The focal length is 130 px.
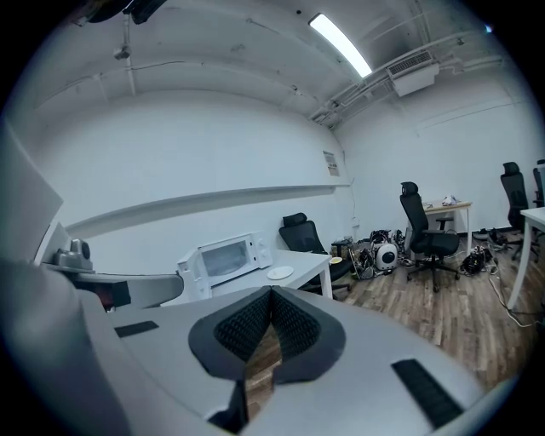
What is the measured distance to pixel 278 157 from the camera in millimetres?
1721

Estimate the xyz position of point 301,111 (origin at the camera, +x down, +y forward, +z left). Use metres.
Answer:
(-2.234, 2.140, -0.576)

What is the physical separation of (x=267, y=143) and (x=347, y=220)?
2318mm

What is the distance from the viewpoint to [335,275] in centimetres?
106.7

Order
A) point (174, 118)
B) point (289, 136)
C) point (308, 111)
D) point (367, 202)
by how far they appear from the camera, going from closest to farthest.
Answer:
point (174, 118)
point (289, 136)
point (308, 111)
point (367, 202)

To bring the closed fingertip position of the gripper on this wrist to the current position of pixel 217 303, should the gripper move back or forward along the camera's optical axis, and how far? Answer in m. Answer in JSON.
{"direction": "back", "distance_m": 0.033}

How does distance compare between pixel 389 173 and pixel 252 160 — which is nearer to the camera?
pixel 252 160

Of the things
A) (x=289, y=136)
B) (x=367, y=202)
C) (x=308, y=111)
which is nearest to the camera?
(x=289, y=136)

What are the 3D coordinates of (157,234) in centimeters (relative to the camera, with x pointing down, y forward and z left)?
(13.0, 99.8, 112.0)

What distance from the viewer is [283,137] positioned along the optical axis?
1.836m

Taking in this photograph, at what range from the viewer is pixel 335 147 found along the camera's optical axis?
2.698 m

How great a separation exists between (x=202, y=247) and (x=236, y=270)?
0.260 meters

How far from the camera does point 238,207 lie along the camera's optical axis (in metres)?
1.486

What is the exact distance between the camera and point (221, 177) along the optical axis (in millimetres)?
1283

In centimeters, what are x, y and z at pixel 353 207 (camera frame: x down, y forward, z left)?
(-33.5, 281.7, -196.2)

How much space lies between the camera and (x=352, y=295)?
4.096ft

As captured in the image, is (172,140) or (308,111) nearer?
(172,140)

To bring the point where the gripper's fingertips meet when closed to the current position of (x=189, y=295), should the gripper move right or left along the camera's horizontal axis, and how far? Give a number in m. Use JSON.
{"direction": "left", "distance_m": 0.246}

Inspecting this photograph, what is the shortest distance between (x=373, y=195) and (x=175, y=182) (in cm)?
345.3

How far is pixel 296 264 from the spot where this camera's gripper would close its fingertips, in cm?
74.3

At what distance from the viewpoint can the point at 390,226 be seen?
7.181 feet

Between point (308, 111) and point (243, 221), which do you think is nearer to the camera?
point (243, 221)

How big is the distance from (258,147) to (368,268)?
7.022 feet

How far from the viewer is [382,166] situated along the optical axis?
6.934ft

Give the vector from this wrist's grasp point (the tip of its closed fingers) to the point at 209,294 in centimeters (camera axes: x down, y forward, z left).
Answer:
(30.8, 44.3, 30.3)

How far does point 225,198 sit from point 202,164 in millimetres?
447

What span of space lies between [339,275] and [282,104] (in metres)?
2.740
